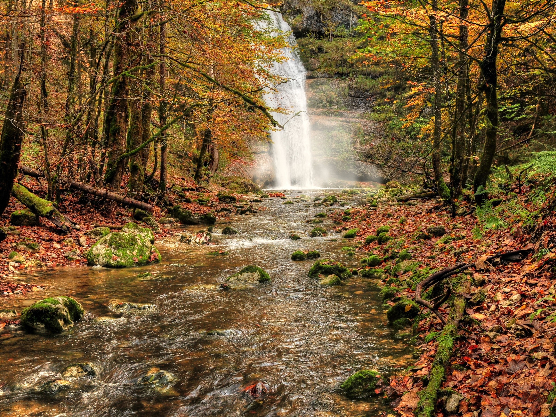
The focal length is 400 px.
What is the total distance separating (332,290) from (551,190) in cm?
432

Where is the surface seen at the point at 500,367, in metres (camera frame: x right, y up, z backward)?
(2.09, -1.49, -3.47)

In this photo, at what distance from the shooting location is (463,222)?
9265 millimetres

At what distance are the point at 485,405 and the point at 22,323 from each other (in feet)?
20.0

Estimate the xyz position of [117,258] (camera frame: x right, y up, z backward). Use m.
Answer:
(-3.60, -1.17, -9.64)

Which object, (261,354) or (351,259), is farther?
(351,259)

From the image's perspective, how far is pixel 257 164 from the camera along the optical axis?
29915 millimetres

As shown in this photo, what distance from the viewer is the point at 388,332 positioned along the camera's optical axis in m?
5.55

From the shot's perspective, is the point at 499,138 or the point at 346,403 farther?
the point at 499,138

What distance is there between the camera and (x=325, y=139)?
3368 centimetres

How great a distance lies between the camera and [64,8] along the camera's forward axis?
1121cm

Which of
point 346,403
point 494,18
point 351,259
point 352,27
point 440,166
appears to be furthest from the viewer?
point 352,27

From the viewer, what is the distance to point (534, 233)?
5821mm

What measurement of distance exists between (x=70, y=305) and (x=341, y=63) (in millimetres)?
35481

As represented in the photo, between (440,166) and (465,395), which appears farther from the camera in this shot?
(440,166)

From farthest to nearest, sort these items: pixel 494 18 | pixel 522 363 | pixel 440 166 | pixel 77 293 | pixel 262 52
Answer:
pixel 262 52, pixel 440 166, pixel 77 293, pixel 494 18, pixel 522 363

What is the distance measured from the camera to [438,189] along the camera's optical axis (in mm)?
13075

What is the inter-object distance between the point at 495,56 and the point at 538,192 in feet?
8.80

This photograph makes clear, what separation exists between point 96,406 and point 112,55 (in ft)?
44.7

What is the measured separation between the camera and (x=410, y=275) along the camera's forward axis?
24.0ft

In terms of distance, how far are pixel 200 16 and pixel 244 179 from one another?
13.3m

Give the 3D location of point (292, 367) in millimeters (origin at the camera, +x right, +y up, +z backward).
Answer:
(186, -1947, -4823)

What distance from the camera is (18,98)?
30.8ft
